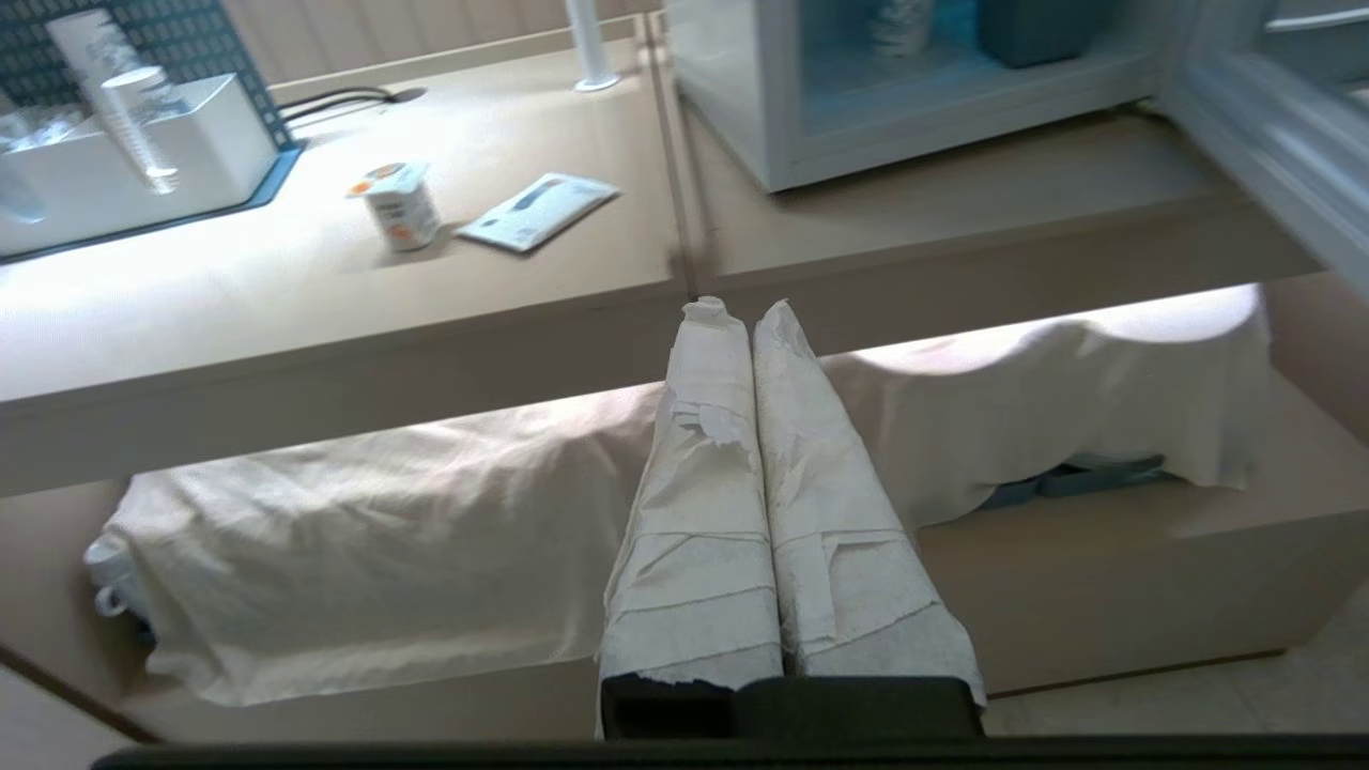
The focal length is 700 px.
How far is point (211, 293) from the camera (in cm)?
62.1
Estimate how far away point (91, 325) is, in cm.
61.0
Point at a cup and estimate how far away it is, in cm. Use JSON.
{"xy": [401, 202], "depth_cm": 58.8}
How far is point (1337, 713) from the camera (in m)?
1.027
